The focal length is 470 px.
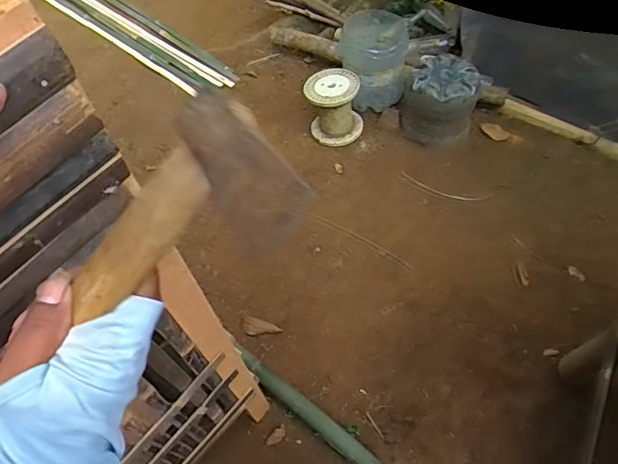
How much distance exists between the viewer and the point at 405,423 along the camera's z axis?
1168 millimetres

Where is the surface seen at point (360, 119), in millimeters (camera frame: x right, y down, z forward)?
(214, -466, 1926)

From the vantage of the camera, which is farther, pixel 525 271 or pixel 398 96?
pixel 398 96

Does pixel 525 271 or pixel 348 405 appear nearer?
pixel 348 405

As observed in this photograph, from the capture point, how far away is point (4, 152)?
30.7cm

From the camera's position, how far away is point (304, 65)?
2266mm

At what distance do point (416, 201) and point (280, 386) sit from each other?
856 millimetres

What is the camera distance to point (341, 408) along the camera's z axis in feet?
3.978

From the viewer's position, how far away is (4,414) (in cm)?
23.6

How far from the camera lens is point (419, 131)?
184.1cm

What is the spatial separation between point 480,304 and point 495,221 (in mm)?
340

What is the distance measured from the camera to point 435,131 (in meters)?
1.848

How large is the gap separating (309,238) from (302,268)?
0.125 m

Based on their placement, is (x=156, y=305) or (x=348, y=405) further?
(x=348, y=405)

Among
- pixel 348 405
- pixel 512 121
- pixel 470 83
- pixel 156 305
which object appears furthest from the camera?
pixel 512 121

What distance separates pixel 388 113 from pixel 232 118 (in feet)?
5.970

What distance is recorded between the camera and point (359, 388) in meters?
1.236

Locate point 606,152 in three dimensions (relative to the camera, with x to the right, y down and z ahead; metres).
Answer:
(1.249, -0.333, 1.955)

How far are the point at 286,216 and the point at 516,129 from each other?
2.083 metres

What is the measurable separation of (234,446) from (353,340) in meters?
0.421

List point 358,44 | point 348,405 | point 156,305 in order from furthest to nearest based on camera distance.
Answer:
1. point 358,44
2. point 348,405
3. point 156,305

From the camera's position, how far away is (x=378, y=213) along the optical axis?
5.403ft

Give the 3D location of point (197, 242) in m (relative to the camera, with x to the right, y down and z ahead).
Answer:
(-0.370, 0.034, 1.543)
